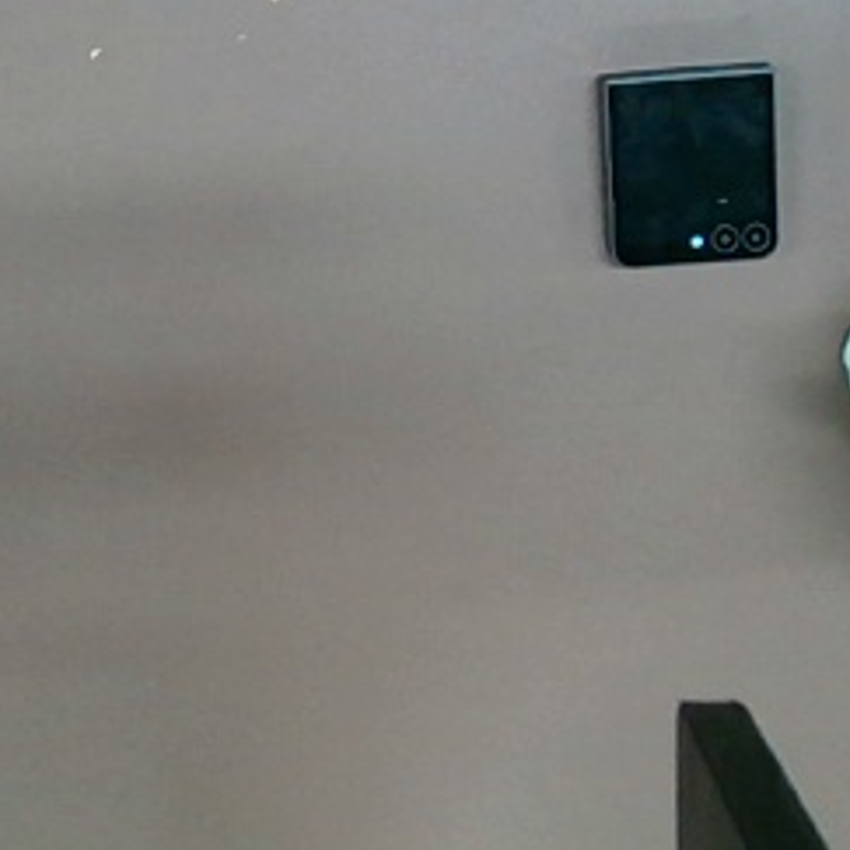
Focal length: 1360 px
the black phone - width = 7.3 cm
